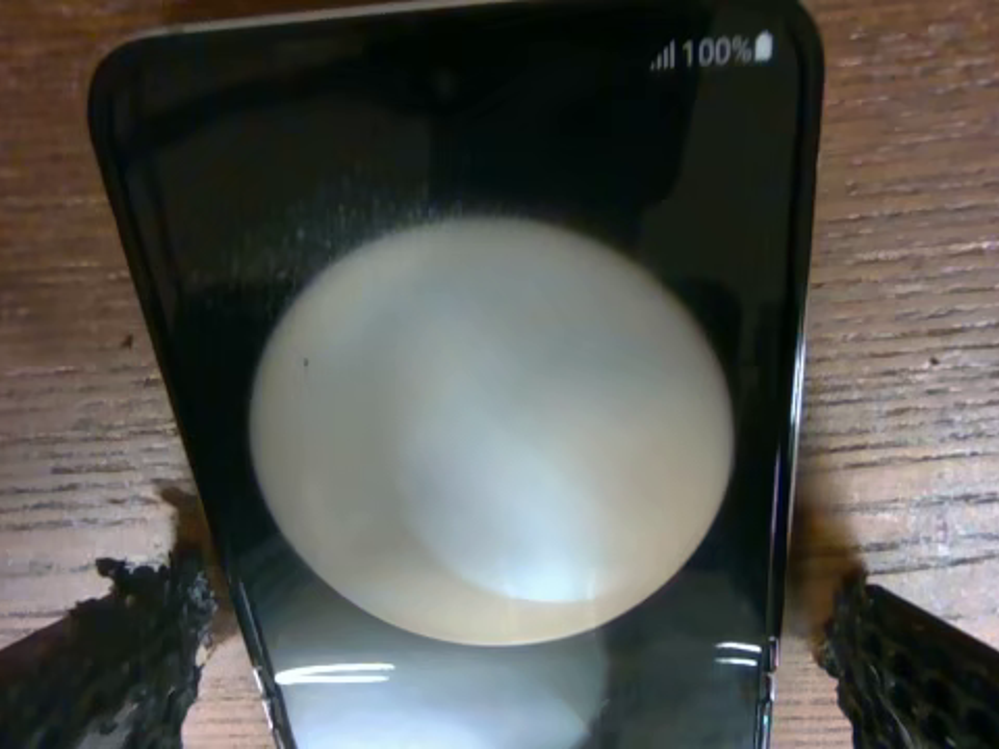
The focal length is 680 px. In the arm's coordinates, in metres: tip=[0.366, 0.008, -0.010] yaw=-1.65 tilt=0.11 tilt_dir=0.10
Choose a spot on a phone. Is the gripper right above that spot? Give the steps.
Phone: pixel (600, 117)
Going straight down, the gripper lands at: (522, 614)
Gap right in the picture ≈ 0.008 m
Gap up in the picture ≈ 0.066 m
Picture right, in the arm's axes = (cos(yaw), sin(yaw)) = (cos(-1.65), sin(-1.65)) = (-0.079, -0.997)
Picture up, in the arm's axes = (-sin(yaw), cos(yaw)) = (0.997, -0.079)
Move = gap right * picture right + gap up * picture up = 0.008 * (-0.079, -0.997) + 0.066 * (0.997, -0.079) = (0.065, -0.013) m
Goal = tip + move = (0.366, 0.008) + (0.065, -0.013) = (0.431, -0.005) m
Distance to move = sqrt(0.065^2 + (-0.013)^2) = 0.066 m
Lined up (within 0.02 m)? 0.066 >= 0.02, so no
